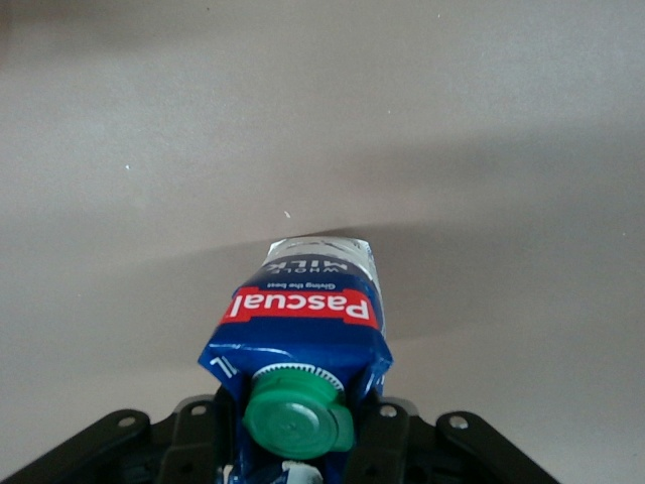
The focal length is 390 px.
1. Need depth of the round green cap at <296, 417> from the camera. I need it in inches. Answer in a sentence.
The camera is separated from the round green cap at <296, 417> by 4.7 inches.
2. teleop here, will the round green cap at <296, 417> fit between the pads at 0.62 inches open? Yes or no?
No
